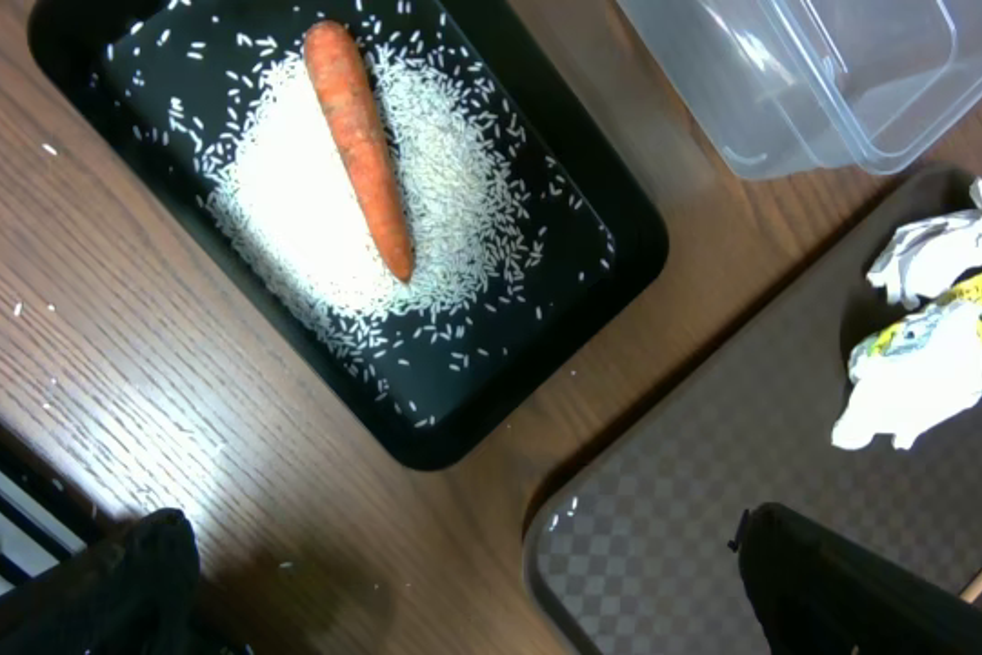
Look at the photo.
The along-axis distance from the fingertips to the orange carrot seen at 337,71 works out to 23 cm.
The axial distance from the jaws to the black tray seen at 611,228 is 26 cm.
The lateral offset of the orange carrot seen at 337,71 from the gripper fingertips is 6 cm left.
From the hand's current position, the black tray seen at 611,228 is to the right.
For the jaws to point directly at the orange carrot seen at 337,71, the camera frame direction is up.
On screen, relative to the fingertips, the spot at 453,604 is lower.
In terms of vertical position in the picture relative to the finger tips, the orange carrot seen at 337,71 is further up.
